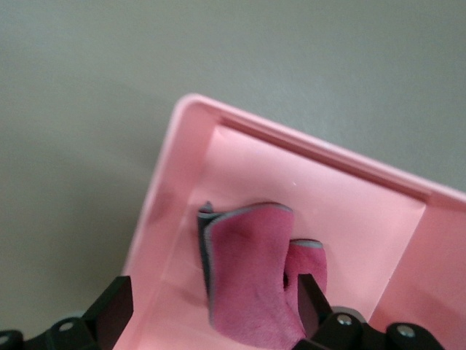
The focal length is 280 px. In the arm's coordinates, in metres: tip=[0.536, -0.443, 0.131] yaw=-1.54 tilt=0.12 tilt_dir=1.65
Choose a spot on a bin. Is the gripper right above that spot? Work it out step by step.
Bin: at (320, 183)
Spot straight below the gripper: (236, 222)
Gap right in the image ≈ 0.082 m
Gap up in the image ≈ 0.036 m
Image right, in the arm's axes = (cos(yaw), sin(yaw)) = (cos(-1.54), sin(-1.54)) = (0.031, -1.000)
Image up, in the arm's axes = (-sin(yaw), cos(yaw)) = (1.000, 0.031)
Move = gap right × image right + gap up × image up = 0.082 × (0.031, -1.000) + 0.036 × (1.000, 0.031) = (0.039, -0.081) m
New position = tip + move = (0.536, -0.443) + (0.039, -0.081) = (0.575, -0.524) m
Length of the move = √(0.039² + (-0.081)²) = 0.090 m
Lined up (within 0.02 m)? 0.090 ≥ 0.02, so no
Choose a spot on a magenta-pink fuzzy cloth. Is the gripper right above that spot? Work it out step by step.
Magenta-pink fuzzy cloth: at (250, 280)
Spot straight below the gripper: (236, 222)
Gap right in the image ≈ 0.014 m
Gap up in the image ≈ -0.055 m
Image right, in the arm's axes = (cos(yaw), sin(yaw)) = (cos(-1.54), sin(-1.54)) = (0.031, -1.000)
Image up, in the arm's axes = (-sin(yaw), cos(yaw)) = (1.000, 0.031)
Move = gap right × image right + gap up × image up = 0.014 × (0.031, -1.000) + (-0.055) × (1.000, 0.031) = (-0.055, -0.016) m
New position = tip + move = (0.536, -0.443) + (-0.055, -0.016) = (0.481, -0.459) m
Length of the move = √((-0.055)² + (-0.016)²) = 0.057 m
Lined up (within 0.02 m)? 0.057 ≥ 0.02, so no
